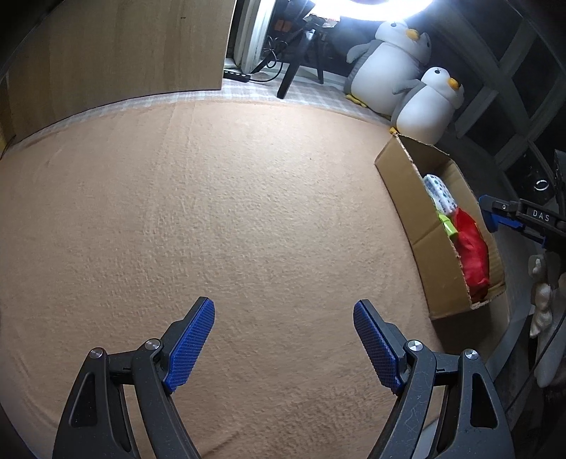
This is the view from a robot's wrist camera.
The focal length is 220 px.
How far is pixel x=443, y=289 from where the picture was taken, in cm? About 19.2cm.
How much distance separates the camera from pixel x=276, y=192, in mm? 232mm.
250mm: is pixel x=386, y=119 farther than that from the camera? Yes
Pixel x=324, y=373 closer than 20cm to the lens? Yes
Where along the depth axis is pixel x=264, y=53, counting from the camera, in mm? The depth is 341mm.
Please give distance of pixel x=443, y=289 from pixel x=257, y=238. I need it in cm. About 21.1cm.
